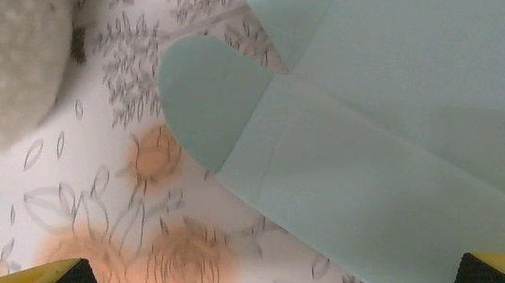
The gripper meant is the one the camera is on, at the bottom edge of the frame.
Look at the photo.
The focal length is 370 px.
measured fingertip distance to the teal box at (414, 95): 0.062 metres.
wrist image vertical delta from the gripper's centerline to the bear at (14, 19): 0.057 metres up.
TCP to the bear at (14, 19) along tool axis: 0.040 metres.
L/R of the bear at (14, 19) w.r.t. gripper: Left.
